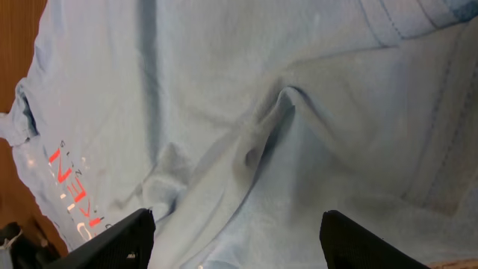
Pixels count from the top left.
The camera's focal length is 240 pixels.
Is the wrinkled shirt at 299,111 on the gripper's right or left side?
right

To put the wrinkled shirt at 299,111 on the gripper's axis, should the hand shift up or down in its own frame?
up

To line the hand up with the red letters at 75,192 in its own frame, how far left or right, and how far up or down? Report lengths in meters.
0.255 m to the left / 0.170 m down

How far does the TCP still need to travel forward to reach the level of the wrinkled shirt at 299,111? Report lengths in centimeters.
approximately 5.6 cm

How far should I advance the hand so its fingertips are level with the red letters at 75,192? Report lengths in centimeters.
approximately 23.2 cm

